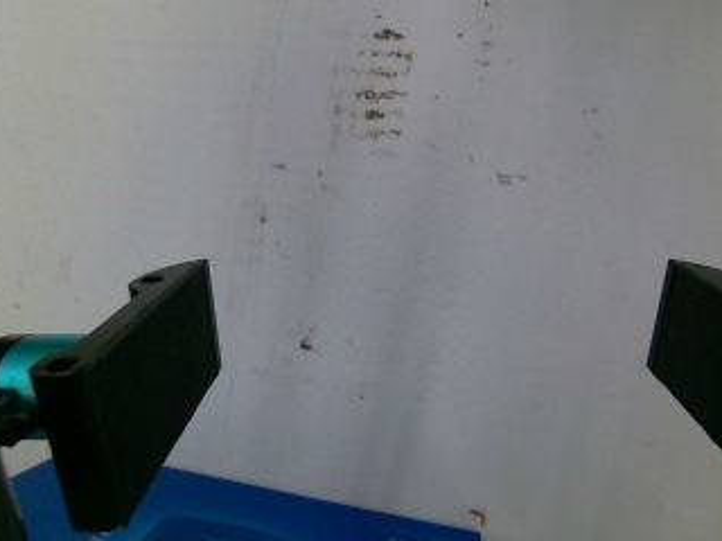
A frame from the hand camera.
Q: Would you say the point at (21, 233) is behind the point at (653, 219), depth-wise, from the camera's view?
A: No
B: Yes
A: B
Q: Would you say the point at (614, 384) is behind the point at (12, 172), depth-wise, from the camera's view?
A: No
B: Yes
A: A
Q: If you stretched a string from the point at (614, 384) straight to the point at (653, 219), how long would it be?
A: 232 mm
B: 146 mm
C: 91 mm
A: C
